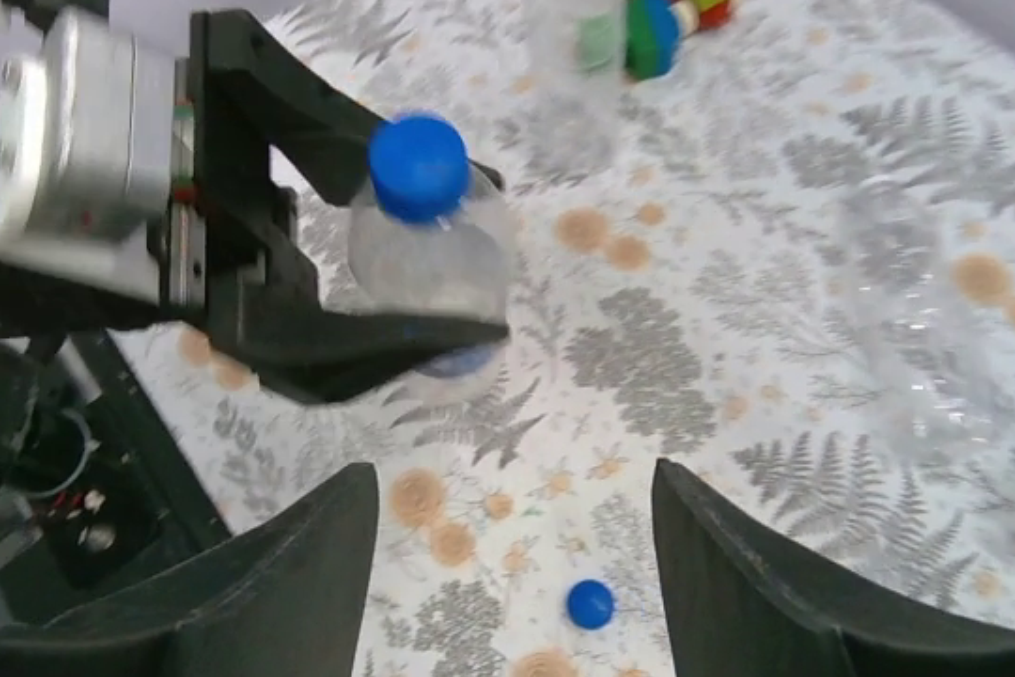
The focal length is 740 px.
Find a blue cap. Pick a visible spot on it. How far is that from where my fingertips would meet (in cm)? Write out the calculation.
Where the fingertips would meet: at (514, 479), depth ≈ 14.9 cm
Blue cap: at (418, 151), depth ≈ 21.8 cm
Forward = object depth - fingertip depth = 21.8 - 14.9 = 6.9 cm
Right of the fingertips ≈ -2.9 cm
Down from the fingertips ≈ -8.8 cm
Straight-line distance = √(forward² + right² + down²) = √(6.9² + (-2.9)² + (-8.8)²) = 11.6 cm
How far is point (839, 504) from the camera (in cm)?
47.3
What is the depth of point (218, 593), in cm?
8.2
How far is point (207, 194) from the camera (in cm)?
21.9
